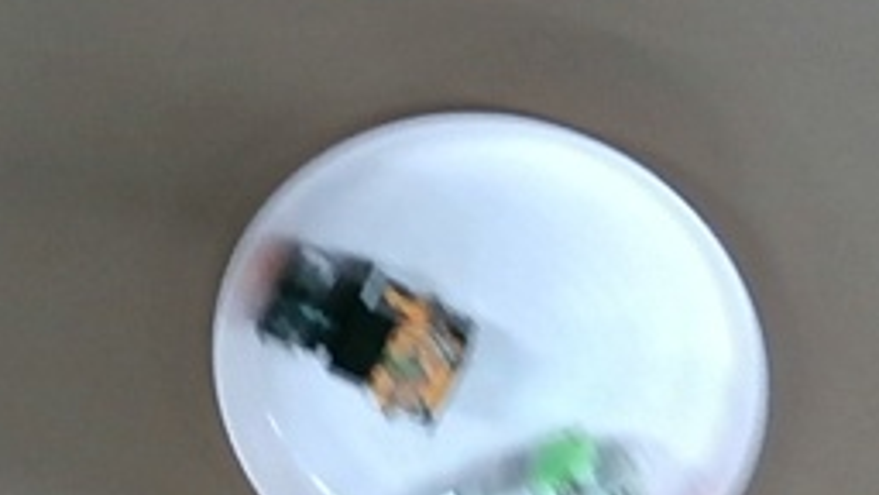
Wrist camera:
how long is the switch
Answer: About 2.7 inches
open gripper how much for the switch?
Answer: About 1.5 inches
